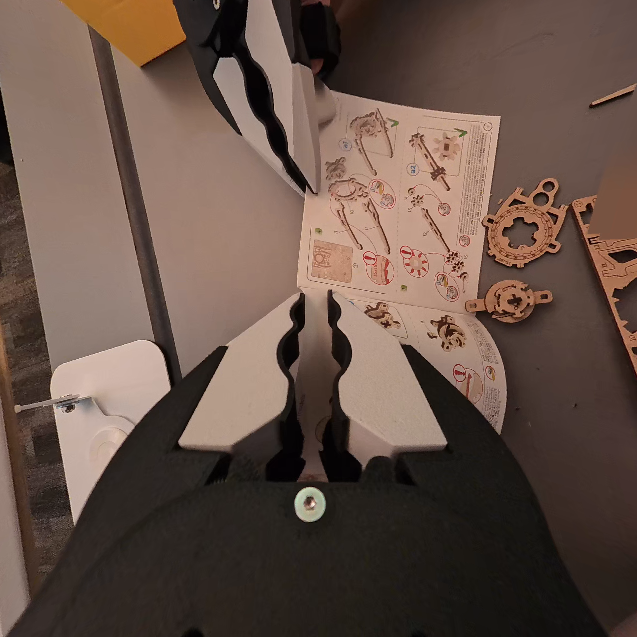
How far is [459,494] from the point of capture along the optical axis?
5.5cm

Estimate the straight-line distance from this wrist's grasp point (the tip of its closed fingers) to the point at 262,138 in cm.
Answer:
11.3

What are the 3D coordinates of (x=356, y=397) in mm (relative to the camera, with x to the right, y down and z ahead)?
(11, 22, 76)

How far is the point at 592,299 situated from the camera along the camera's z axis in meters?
0.189

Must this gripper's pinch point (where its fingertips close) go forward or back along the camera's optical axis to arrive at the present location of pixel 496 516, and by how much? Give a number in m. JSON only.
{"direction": "back", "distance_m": 0.101}

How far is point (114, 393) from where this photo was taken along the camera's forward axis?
0.292 meters

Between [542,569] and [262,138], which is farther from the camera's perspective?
[262,138]

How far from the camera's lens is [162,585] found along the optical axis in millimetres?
41

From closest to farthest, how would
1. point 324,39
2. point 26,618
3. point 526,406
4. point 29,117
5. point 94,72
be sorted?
point 26,618
point 324,39
point 526,406
point 94,72
point 29,117

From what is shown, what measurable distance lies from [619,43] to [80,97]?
20.00 inches

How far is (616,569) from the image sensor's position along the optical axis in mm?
184

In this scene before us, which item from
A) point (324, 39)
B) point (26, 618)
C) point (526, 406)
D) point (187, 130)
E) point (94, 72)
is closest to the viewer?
point (26, 618)

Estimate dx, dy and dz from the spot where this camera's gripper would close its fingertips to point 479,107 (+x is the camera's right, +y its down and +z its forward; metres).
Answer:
(0.126, -0.150, 0.055)

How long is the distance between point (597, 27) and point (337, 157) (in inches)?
7.97

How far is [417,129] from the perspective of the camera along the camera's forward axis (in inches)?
8.38

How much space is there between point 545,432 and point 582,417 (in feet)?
0.084

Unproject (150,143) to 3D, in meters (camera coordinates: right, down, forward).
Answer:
(-0.181, -0.187, 0.287)

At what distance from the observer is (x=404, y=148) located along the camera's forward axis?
211mm

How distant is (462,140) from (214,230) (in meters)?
0.230

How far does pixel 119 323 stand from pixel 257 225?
192 mm

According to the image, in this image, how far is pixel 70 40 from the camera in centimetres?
31.5

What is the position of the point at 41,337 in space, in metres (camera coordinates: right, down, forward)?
(-1.376, 0.095, 1.330)

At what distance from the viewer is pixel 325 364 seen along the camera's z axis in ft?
0.452

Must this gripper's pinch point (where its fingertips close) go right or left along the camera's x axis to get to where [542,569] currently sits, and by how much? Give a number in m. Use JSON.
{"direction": "right", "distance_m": 0.039}

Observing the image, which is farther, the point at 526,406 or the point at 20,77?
the point at 20,77

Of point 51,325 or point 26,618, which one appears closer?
point 26,618

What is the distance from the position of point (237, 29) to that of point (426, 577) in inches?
10.21
